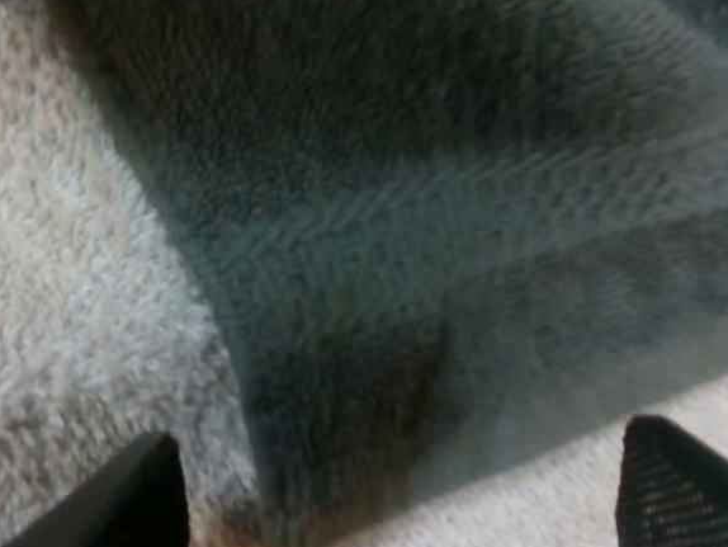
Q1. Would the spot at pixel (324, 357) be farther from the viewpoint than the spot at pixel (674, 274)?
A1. no

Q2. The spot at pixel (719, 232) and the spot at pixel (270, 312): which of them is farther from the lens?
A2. the spot at pixel (719, 232)

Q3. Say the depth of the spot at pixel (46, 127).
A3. 12.2 centimetres

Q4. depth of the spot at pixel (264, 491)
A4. 14.1 centimetres

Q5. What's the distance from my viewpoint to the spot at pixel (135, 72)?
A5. 12.7 centimetres

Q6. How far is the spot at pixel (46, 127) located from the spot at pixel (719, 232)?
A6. 15.2 centimetres

